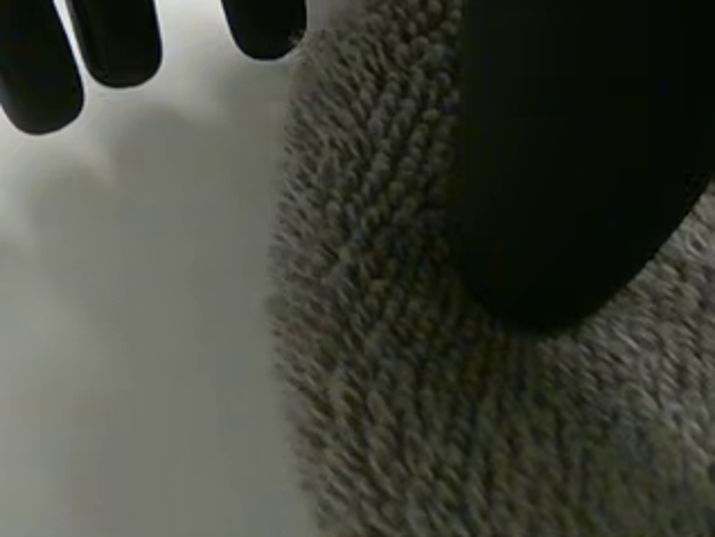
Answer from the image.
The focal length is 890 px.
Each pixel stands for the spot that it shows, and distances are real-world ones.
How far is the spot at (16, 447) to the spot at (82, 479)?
15 millimeters
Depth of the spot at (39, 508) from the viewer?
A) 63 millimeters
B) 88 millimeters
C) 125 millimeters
C)
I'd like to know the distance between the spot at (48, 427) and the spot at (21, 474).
9 millimeters
